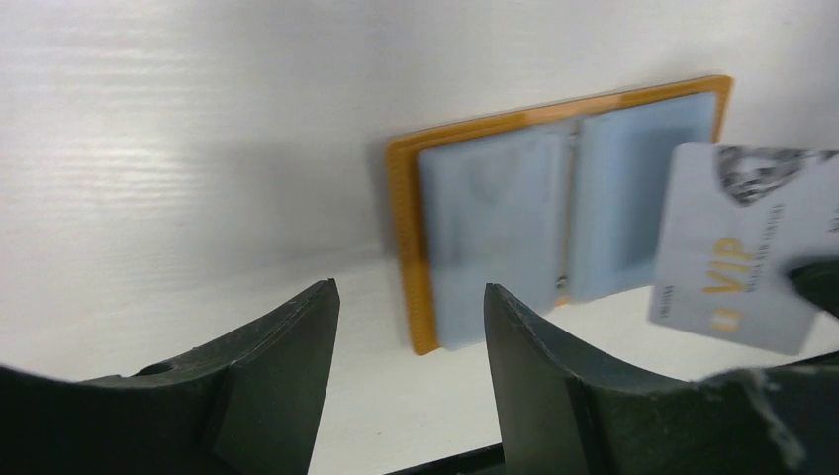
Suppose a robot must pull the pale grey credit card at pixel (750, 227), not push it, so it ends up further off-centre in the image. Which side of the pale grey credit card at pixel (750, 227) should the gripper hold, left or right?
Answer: right
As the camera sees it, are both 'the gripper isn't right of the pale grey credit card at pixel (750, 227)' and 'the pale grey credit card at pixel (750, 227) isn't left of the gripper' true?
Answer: yes
